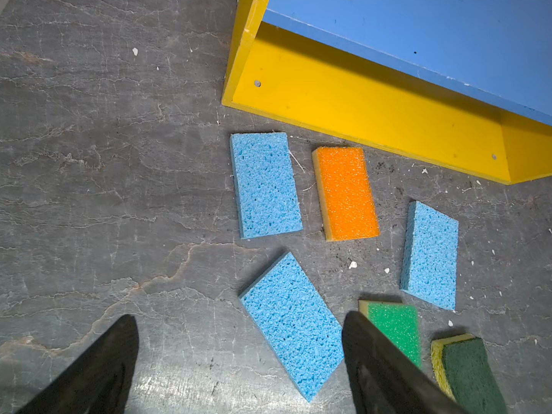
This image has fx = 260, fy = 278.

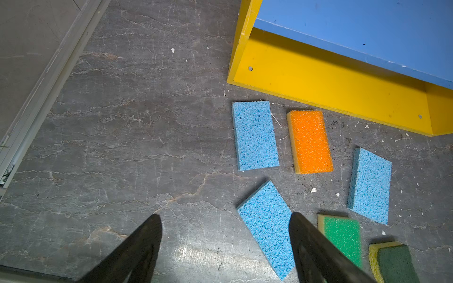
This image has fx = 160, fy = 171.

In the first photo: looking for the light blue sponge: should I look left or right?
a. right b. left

a

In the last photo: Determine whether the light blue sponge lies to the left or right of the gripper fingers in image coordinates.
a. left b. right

b

